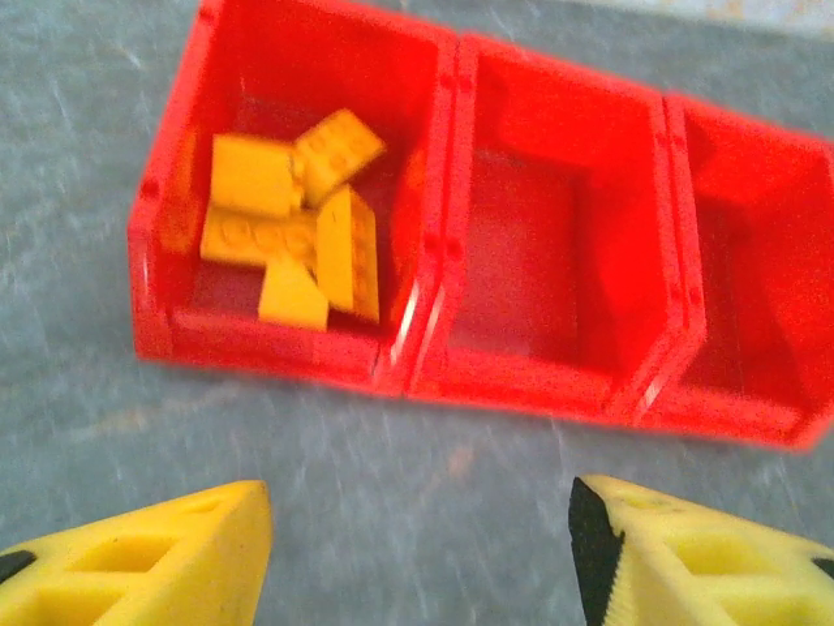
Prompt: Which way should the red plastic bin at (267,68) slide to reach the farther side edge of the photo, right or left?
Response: right

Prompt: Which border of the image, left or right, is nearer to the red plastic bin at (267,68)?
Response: left

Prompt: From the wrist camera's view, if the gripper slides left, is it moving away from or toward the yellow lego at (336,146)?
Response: toward

